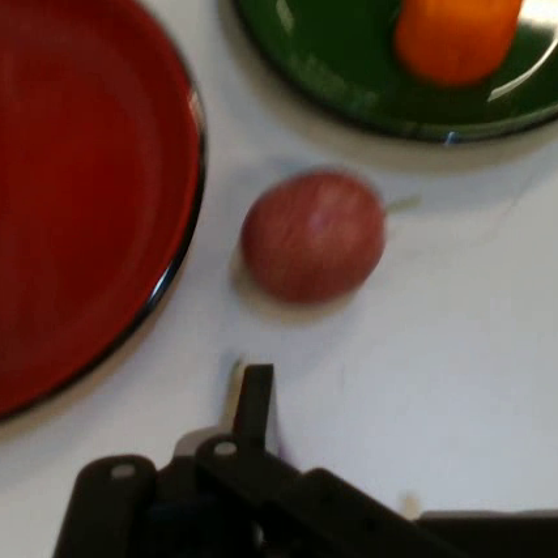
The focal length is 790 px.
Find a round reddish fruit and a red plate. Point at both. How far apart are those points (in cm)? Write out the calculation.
Round reddish fruit: pixel (312, 235), depth ≈ 33.7 cm
Red plate: pixel (41, 169), depth ≈ 39.8 cm
Difference in the image plane ≈ 13.9 cm
Depth difference = 39.8 - 33.7 = 6.1 cm
Total distance = √(difference in the image plane² + depth difference²) = √(13.9² + 6.1²) = 15.2 cm
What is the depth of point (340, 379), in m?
0.37
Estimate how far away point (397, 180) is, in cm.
40.2
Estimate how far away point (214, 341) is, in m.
0.37
